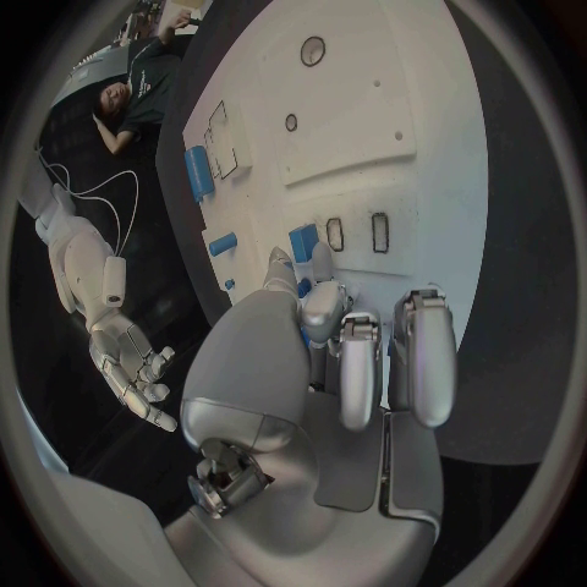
Relative to the camera, the spot at (385,203) sits at a depth of 9.7 cm.
Comparing the spot at (383,301) with the spot at (439,219), the object at greater depth is the spot at (383,301).
The z-distance from the camera to the spot at (360,269) is 12.7 cm.
Relative to the camera, the spot at (245,228) sits at a depth of 19.4 cm.
As the crow flies, the spot at (360,269) to the spot at (206,133) is 23.9 cm.
The estimated depth of the spot at (388,224) from the camera is 10.1 cm.
Relative to the camera, the spot at (206,133) sits at a depth of 16.6 cm.
